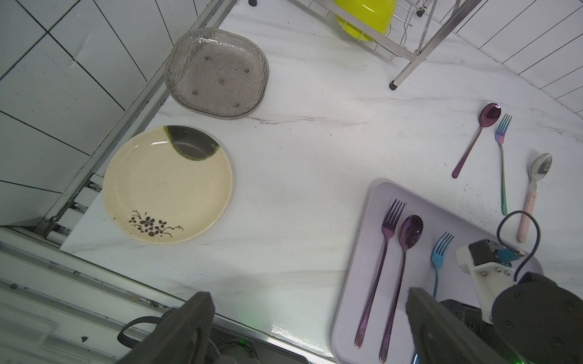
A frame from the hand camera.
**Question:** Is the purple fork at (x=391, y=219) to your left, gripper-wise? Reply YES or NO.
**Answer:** NO

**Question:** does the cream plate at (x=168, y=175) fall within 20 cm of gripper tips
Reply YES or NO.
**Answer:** NO

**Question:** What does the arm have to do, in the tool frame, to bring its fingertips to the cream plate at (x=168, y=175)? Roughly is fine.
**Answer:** left 18 cm, down 3 cm, forward 19 cm

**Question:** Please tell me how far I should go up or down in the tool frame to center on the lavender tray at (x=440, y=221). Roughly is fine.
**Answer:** down 14 cm

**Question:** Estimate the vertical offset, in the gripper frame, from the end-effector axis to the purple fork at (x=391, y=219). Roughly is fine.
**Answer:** down 12 cm

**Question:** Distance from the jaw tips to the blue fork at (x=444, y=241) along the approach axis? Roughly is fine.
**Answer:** about 21 cm

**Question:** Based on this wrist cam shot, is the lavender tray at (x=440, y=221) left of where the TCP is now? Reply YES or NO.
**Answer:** NO

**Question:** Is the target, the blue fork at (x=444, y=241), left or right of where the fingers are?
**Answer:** right

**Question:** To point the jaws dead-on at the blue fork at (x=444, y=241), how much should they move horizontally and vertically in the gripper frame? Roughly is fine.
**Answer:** right 26 cm, down 16 cm

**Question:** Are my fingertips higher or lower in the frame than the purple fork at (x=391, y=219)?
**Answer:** lower

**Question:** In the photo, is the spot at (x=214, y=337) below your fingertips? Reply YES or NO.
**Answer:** YES

